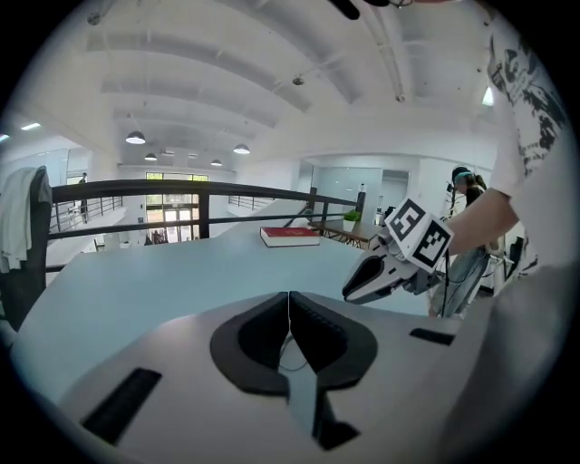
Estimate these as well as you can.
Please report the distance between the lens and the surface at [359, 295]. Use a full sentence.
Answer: The picture puts the surface at [359, 295] at a depth of 0.19 metres.
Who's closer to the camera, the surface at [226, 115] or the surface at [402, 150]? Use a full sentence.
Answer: Comparing the surface at [226, 115] with the surface at [402, 150], the nearer to the camera is the surface at [402, 150].
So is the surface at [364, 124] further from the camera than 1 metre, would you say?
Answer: yes
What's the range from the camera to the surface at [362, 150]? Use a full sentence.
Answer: The picture puts the surface at [362, 150] at a depth of 2.77 metres.
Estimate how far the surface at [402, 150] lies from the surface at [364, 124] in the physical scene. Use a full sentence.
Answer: A string stretched from the surface at [364, 124] to the surface at [402, 150] would measure 1.17 metres.
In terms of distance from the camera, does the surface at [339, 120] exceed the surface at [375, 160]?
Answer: no
